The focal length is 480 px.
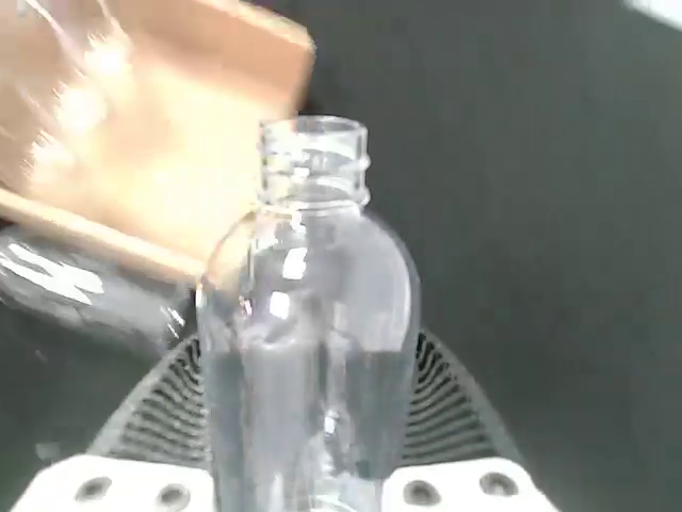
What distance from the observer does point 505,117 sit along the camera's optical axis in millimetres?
354

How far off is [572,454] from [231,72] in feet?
1.06

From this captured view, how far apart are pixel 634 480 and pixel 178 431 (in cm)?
32.1

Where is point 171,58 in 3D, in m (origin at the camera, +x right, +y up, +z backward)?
(-0.106, 0.126, -0.317)

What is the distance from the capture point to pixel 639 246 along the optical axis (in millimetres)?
346

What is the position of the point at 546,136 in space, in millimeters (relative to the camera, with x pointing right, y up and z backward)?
(155, 85, -357)

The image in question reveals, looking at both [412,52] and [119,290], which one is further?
[412,52]

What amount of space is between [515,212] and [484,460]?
282mm

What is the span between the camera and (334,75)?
33.9 cm

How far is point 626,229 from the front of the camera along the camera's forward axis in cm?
34.7

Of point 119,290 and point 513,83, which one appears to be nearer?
point 119,290

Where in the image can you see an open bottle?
(308,266)

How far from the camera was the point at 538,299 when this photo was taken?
12.69 inches

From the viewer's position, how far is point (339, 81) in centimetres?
33.9

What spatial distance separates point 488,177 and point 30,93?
0.30m

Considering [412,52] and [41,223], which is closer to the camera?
[41,223]

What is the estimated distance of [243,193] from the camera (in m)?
0.30

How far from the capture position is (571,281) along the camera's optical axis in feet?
1.08
